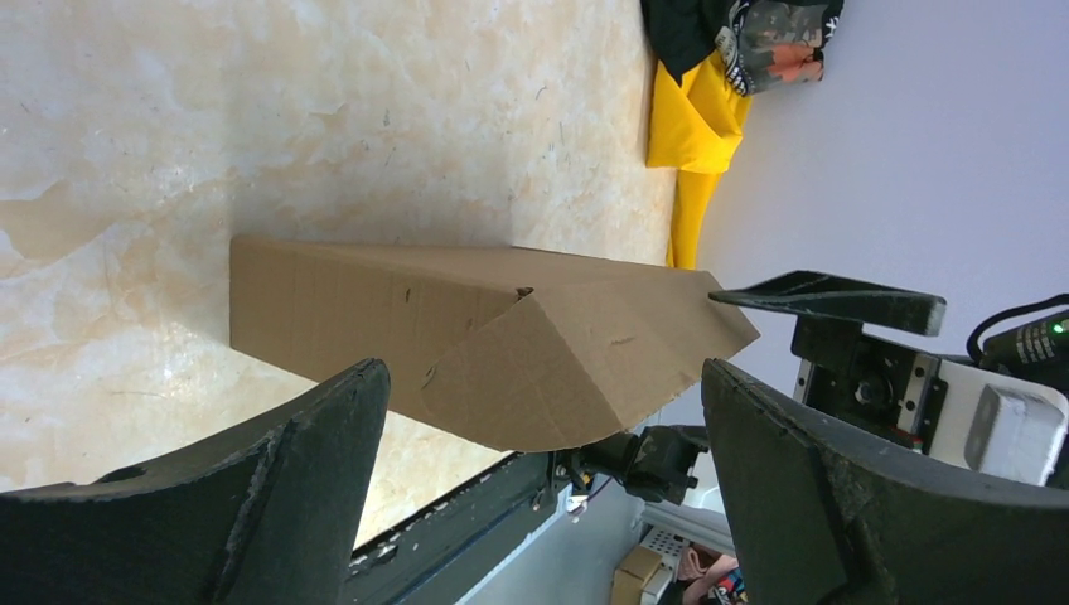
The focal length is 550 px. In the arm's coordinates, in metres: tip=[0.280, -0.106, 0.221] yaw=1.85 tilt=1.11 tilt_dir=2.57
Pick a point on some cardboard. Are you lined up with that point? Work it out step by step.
Cardboard: at (540, 345)
Where the gripper would land if lowered vertically: (181, 283)
Offset right in the image ≈ 0.041 m
Offset up in the image ≈ -0.009 m
Image right, in the arm's axes = (cos(yaw), sin(yaw)) = (cos(1.85), sin(1.85)) = (-0.276, 0.961)
Image up, in the arm's axes = (-sin(yaw), cos(yaw)) = (-0.961, -0.276)
Move = offset right × image right + offset up × image up = 0.041 × (-0.276, 0.961) + (-0.009) × (-0.961, -0.276) = (-0.003, 0.042) m
New position = tip + move = (0.280, -0.106) + (-0.003, 0.042) = (0.277, -0.064) m
Length of the move = √((-0.003)² + 0.042²) = 0.042 m
Lined up (within 0.02 m)? 0.042 ≥ 0.02, so no
